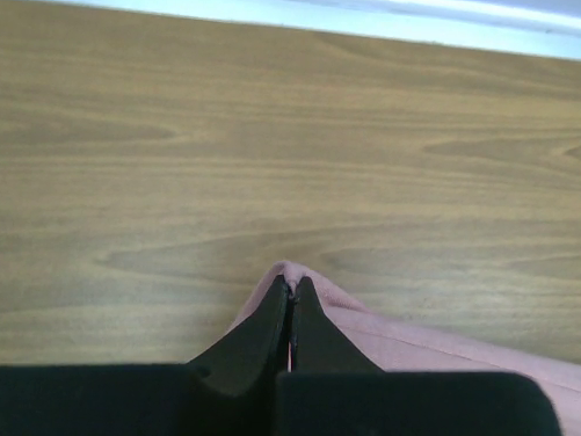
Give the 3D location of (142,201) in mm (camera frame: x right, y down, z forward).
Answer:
(-81, -9, 254)

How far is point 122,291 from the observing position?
0.245 meters

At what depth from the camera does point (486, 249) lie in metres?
0.270

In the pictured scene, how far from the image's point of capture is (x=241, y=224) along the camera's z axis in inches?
10.13

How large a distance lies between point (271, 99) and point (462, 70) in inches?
4.89

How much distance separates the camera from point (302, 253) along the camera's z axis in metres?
0.259

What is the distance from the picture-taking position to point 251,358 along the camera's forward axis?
8.1 centimetres

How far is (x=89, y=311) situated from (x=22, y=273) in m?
0.040

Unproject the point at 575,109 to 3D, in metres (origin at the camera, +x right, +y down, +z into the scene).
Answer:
(0.189, -0.072, 0.292)

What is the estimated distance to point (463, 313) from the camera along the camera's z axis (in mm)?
263

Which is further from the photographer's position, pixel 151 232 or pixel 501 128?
pixel 501 128

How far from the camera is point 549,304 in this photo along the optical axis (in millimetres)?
270

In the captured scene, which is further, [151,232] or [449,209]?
[449,209]

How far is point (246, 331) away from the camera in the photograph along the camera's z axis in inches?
3.82

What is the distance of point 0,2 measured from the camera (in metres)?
0.262

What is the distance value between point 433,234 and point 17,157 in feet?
0.776

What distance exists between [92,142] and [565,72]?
11.84 inches

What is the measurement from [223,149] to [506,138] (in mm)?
177

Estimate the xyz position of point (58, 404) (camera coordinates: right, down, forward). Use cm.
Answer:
(-1.7, 1.3, 3.3)

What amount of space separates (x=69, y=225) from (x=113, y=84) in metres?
0.083

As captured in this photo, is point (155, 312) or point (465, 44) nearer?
point (155, 312)
